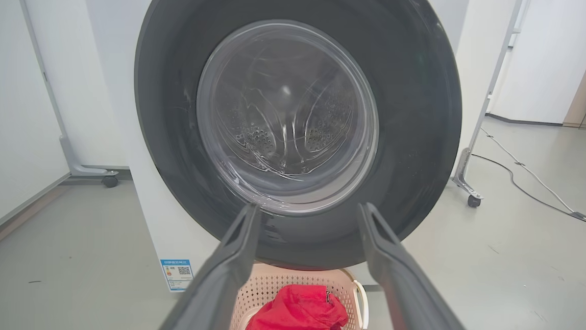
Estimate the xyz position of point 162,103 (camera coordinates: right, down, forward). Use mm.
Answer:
(-178, -83, 353)

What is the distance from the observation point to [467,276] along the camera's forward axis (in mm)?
690

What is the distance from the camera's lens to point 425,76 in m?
0.270

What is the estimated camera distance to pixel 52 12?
2.627 feet

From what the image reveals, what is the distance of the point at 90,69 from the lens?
0.877 metres

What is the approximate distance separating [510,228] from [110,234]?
4.644 feet

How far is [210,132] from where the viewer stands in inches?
15.43

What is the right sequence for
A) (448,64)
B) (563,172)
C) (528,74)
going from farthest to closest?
(528,74) → (563,172) → (448,64)

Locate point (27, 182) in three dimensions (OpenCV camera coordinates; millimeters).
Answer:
(-902, 57, 846)

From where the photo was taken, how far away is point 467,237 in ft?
2.768

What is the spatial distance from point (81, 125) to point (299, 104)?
988 mm

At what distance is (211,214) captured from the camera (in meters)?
0.417

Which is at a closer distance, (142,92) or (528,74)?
(142,92)

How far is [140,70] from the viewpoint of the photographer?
325 mm

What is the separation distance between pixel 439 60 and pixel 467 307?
2.149ft

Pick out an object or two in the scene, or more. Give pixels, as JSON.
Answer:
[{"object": "cable", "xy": [555, 194]}, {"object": "red clothes", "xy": [293, 323]}, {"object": "washing machine door", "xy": [416, 115]}]

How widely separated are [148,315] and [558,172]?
6.723 feet

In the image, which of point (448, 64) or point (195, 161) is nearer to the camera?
point (448, 64)
